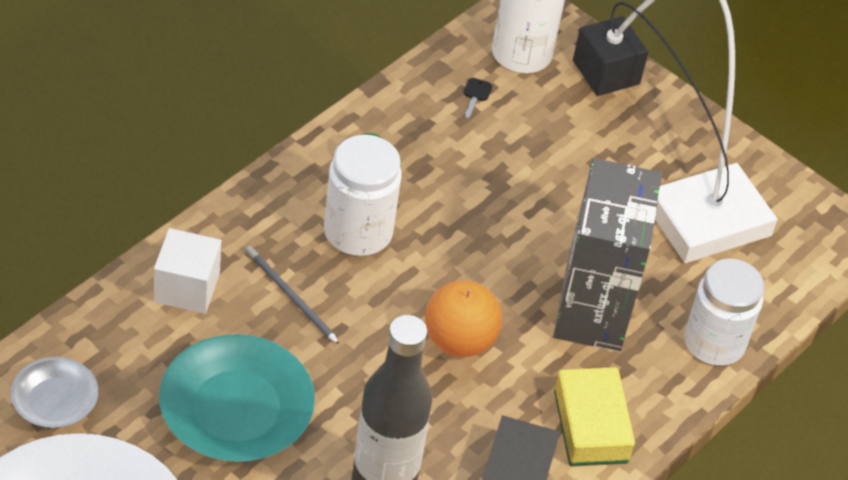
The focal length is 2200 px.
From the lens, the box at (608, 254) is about 2.0 metres away.
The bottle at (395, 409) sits 1.9 metres from the camera.
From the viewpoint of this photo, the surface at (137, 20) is 3.4 metres away.
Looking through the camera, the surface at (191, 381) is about 2.0 metres away.
